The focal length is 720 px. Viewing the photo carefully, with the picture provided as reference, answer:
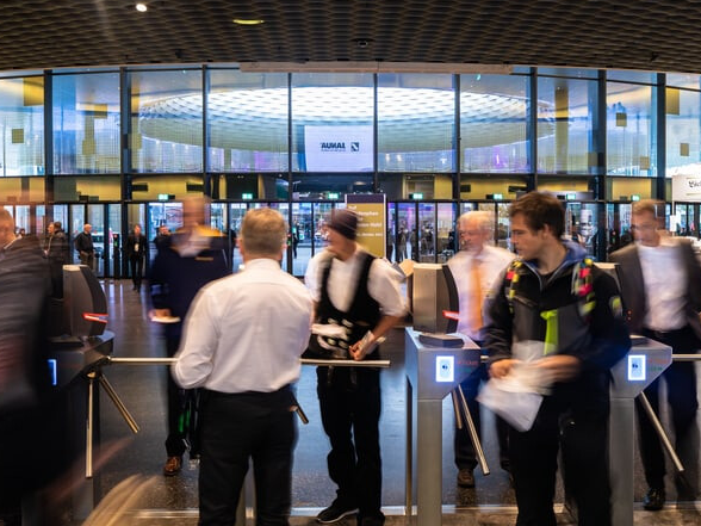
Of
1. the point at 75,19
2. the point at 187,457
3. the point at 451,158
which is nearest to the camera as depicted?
the point at 187,457

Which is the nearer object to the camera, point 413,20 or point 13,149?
point 413,20

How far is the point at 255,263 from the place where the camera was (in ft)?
8.56

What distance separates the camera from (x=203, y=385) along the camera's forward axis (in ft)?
8.51

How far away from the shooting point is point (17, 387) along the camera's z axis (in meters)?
2.76

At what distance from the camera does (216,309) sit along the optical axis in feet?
8.20

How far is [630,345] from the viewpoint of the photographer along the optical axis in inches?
105

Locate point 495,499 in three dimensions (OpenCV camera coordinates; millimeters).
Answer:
(872, 1420, 4312)

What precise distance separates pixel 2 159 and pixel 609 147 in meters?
17.2

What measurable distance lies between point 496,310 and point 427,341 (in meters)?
0.54

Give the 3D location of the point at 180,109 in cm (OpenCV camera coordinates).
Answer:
(-466, -423, 2018)

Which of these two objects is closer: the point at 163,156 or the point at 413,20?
the point at 413,20

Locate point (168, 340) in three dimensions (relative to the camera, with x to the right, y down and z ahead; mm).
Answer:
(-1129, 483, 4546)

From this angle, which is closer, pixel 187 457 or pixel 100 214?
pixel 187 457

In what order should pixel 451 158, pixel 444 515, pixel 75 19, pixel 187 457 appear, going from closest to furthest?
pixel 444 515
pixel 187 457
pixel 75 19
pixel 451 158

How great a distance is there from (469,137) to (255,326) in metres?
17.9

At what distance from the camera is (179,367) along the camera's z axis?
252cm

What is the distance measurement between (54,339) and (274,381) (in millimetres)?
1691

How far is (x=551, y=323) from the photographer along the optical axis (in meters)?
2.66

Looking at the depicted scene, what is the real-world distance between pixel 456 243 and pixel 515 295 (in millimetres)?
16939

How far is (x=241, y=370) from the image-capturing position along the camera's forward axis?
2519mm

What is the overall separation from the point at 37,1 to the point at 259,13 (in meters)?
2.52

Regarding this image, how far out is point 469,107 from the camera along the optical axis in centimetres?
1969
